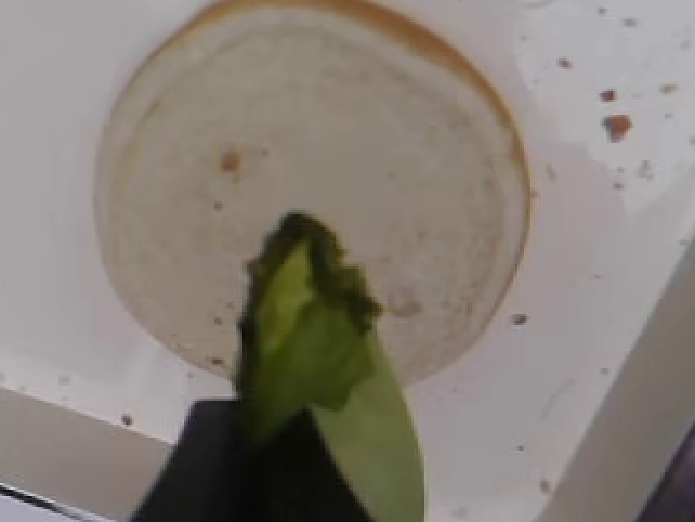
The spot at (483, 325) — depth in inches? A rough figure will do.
9
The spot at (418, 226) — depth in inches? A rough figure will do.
9
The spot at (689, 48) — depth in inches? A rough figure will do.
9
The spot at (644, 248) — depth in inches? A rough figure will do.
9
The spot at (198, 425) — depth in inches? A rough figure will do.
4
